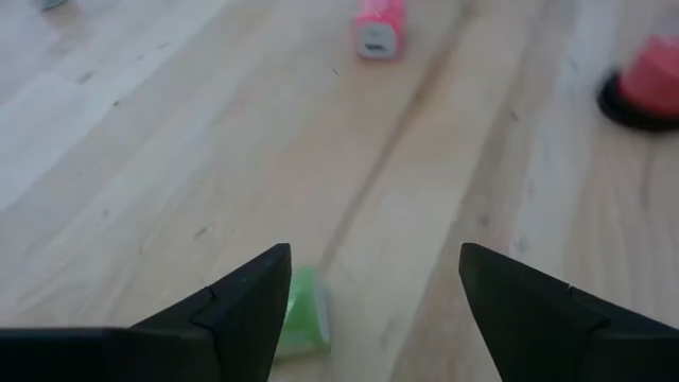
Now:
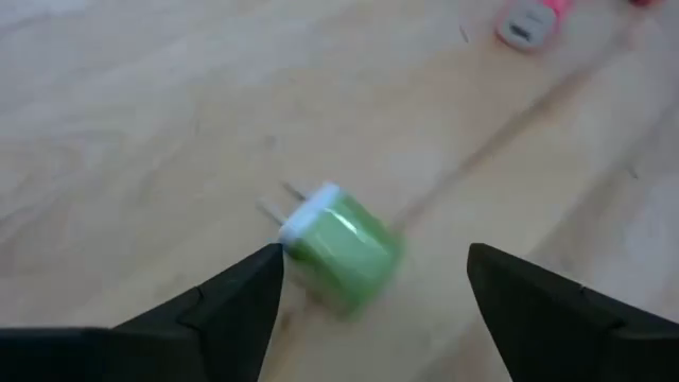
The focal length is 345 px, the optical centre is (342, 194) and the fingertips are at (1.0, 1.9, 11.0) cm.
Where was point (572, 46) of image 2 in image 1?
[424, 38]
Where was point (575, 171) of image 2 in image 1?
[466, 137]
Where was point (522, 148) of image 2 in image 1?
[413, 139]
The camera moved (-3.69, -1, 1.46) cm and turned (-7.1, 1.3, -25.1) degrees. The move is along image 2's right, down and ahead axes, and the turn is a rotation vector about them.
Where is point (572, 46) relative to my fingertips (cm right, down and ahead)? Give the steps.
Match in image 1: (424, 38)
Lens distortion: small
With the camera's turn undone = (424, 38) rotated by (7.1, -1.3, 25.1) degrees = (491, 38)
Disparity in x = 491 − 572 = -81 px
Pixels from centre = 491 − 342 = 149 px
Depth = (focal length × move right − pixels from centre × move ahead) ÷ disparity = (345 × (-3.69) − 149 × 1.46) ÷ (-81) = (-1273.05 − 217.54) ÷ (-81) = -1490.59 ÷ (-81) = 18.4 cm
Right of the camera ≈ 12.5 cm
Down from the camera ≈ -8.1 cm
Offset = (right, down, depth) − fingertips = (12.5, -8.1, 18.4) − (1.0, 1.9, 11.0) = (11.5, -10.0, 7.4) cm
Would closing now pinch that exact spot? no
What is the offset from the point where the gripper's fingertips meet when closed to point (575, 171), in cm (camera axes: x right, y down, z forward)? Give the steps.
Match in image 1: (466, 137)
Lens distortion: small
With the camera's turn undone = (466, 137) rotated by (7.1, -1.3, 25.1) degrees = (481, 152)
Disparity in x = 481 − 575 = -94 px
Pixels from centre = 481 − 342 = 139 px
Depth = (focal length × move right − pixels from centre × move ahead) ÷ disparity = (345 × (-3.69) − 139 × 1.46) ÷ (-94) = (-1273.05 − 202.94) ÷ (-94) = -1475.99 ÷ (-94) = 15.7 cm
Right of the camera ≈ 10.8 cm
Down from the camera ≈ -1.1 cm
Offset = (right, down, depth) − fingertips = (10.8, -1.1, 15.7) − (1.0, 1.9, 11.0) = (9.8, -3.0, 4.7) cm
Would closing now pinch that exact spot? no
